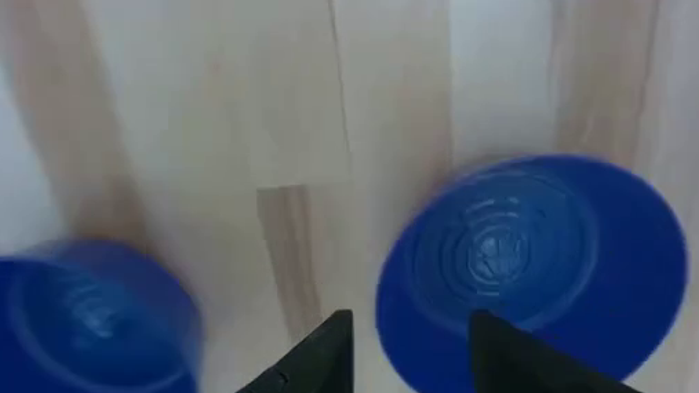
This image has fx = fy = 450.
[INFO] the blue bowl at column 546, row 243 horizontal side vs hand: Right
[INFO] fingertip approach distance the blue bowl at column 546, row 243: 3.9 in
